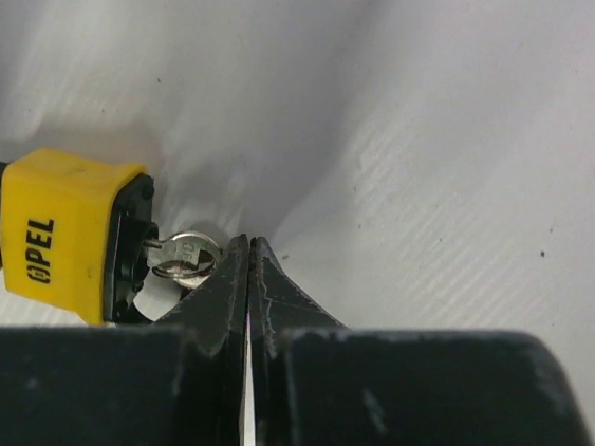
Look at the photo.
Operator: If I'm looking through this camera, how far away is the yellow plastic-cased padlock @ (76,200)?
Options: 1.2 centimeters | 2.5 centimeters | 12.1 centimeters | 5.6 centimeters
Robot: 12.1 centimeters
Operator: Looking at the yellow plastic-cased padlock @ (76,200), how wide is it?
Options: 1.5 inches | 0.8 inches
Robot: 1.5 inches
